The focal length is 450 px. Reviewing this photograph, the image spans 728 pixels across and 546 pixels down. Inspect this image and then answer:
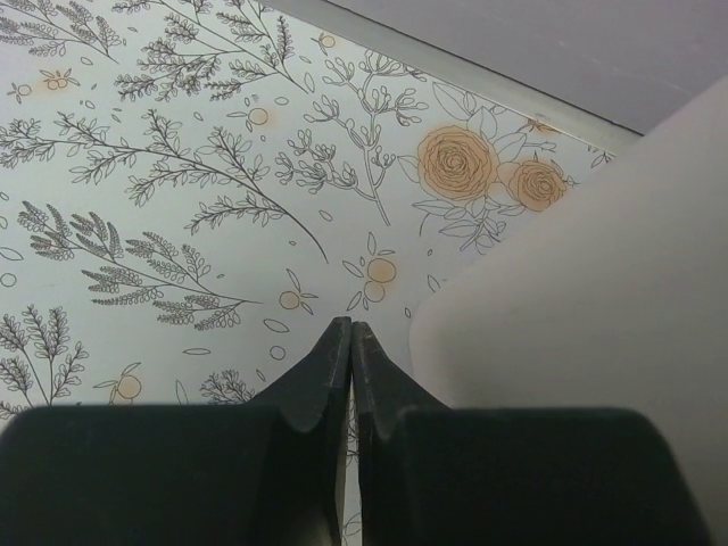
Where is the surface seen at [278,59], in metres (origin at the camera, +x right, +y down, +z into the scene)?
(-0.038, -0.107, 0.219)

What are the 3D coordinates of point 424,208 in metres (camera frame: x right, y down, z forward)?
(0.032, -0.032, 0.207)

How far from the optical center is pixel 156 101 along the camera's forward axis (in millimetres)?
209

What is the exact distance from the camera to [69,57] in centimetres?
21.0

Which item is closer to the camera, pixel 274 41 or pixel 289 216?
pixel 289 216

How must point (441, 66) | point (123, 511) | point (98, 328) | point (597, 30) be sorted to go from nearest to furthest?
point (123, 511), point (98, 328), point (597, 30), point (441, 66)

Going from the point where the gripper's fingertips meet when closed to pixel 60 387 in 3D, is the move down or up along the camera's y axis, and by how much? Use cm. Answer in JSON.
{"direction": "down", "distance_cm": 2.6}

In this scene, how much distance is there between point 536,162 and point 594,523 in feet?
0.70

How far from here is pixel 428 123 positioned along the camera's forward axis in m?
0.22

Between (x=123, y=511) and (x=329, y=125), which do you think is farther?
(x=329, y=125)

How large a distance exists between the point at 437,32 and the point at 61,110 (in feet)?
0.62

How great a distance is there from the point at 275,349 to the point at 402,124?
12.2 centimetres

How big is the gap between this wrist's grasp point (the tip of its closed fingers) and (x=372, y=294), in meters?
0.05

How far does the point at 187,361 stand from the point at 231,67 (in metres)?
0.14

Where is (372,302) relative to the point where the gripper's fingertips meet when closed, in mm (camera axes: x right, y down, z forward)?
(9, -7, 46)

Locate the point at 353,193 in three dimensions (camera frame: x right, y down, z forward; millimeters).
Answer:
(-1, -38, 206)

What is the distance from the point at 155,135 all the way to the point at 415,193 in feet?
0.41

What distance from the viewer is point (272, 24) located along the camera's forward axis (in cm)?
22.3

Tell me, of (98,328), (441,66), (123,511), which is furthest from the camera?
(441,66)

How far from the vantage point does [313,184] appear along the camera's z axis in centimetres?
20.5

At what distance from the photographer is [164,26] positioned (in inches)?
8.58

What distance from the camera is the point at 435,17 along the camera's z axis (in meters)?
0.23

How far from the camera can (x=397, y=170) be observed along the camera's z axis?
210mm

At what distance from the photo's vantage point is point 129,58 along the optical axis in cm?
21.2

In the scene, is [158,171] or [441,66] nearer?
[158,171]

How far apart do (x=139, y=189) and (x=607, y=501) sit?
8.28 inches

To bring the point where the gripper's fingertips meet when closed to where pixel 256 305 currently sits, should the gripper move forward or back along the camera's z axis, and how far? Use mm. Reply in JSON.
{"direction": "forward", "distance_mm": 42}
